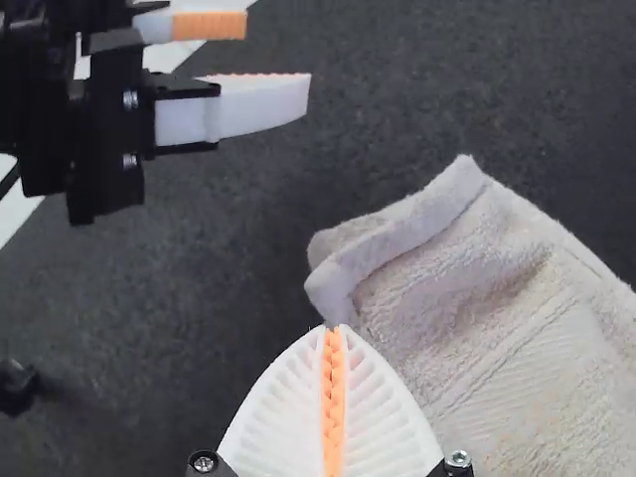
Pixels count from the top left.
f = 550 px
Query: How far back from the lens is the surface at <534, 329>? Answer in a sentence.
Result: The distance from the camera to the surface at <534, 329> comes out to 18.0 centimetres.
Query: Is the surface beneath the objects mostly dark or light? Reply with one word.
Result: Dark
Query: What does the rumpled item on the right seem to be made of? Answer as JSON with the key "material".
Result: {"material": "fabric"}
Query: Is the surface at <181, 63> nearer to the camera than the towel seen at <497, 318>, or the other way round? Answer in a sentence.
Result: Between the surface at <181, 63> and the towel seen at <497, 318>, the nearer to the camera turns out to be the towel seen at <497, 318>.
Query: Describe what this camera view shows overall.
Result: A pale, fluffy cloth lies folded and rumpled on a dark surface. A white gripper finger with an orange strip points in from the bottom edge, and another gripper with black parts and white and orange fingers reaches in from the upper left.
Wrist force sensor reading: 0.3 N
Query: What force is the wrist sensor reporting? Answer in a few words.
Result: 0.3 N
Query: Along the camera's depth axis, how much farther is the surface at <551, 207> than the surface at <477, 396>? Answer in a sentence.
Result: The surface at <551, 207> sits deeper in the scene than the surface at <477, 396>, by 4.8 centimetres.
